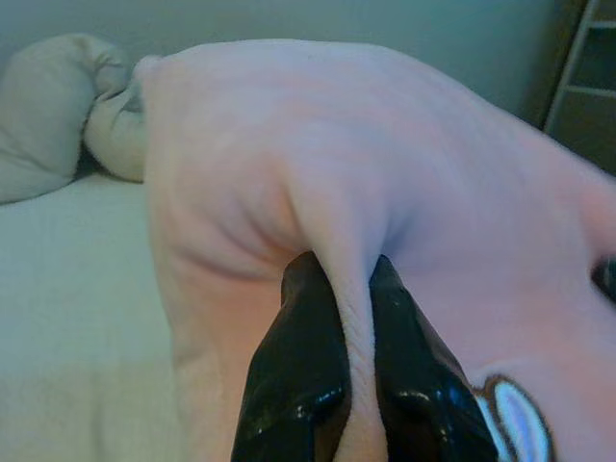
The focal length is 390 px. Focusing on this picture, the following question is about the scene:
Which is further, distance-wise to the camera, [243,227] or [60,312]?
[60,312]

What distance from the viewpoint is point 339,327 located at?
6.4 centimetres

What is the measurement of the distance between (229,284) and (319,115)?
5.7 centimetres

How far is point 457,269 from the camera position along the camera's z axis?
120 mm

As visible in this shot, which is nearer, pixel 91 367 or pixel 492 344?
pixel 492 344

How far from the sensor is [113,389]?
417 millimetres

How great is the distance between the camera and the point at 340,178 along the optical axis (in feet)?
0.284

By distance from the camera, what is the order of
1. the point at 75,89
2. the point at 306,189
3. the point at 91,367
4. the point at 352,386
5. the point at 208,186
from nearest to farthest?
the point at 352,386
the point at 306,189
the point at 208,186
the point at 91,367
the point at 75,89

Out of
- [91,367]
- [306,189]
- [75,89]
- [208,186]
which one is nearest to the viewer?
[306,189]

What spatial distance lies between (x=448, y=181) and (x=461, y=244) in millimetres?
20

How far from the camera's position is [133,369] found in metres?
0.441

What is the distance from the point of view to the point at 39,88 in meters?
0.801

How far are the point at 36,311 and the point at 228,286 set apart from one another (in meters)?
0.534

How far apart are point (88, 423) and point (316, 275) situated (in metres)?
0.418

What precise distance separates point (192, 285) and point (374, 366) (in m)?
0.072

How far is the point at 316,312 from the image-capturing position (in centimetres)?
6.5

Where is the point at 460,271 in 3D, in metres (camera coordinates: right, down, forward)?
(0.047, 0.012, 0.120)

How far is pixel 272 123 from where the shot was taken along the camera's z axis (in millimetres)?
112

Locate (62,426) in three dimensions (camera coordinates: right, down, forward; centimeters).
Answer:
(-23.9, 18.7, 37.8)

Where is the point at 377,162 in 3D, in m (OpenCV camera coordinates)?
(0.017, -0.018, 0.100)

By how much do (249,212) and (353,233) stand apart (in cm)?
3.4

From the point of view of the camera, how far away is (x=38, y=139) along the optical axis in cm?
80.3

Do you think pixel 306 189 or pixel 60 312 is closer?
pixel 306 189
